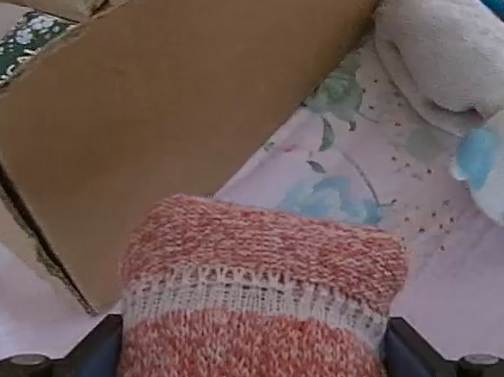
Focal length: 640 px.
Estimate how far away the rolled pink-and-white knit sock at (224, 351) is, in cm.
13.9
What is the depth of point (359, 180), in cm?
23.2
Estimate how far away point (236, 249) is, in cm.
14.5
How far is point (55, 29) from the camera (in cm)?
22.4
